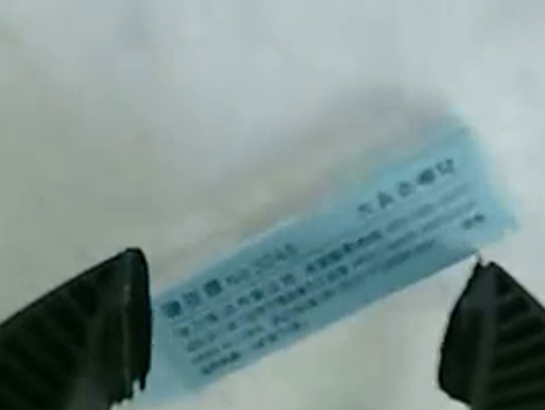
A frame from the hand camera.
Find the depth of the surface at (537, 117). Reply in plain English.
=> The distance between the camera and the surface at (537, 117) comes out to 14.8 cm.
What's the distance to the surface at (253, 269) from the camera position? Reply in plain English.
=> The range from the camera to the surface at (253, 269) is 15.0 cm.
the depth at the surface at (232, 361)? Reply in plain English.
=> The surface at (232, 361) has a depth from the camera of 15.2 cm.
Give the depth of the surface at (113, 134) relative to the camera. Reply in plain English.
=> Seen from the camera, the surface at (113, 134) lies at a depth of 15.1 cm.
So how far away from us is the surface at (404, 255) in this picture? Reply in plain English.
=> The camera is separated from the surface at (404, 255) by 14.9 cm.
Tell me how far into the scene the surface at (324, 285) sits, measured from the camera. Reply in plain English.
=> The range from the camera to the surface at (324, 285) is 15.0 cm.
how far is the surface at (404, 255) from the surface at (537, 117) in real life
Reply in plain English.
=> Taking depth into account, the surface at (537, 117) and the surface at (404, 255) are 3.0 cm apart.
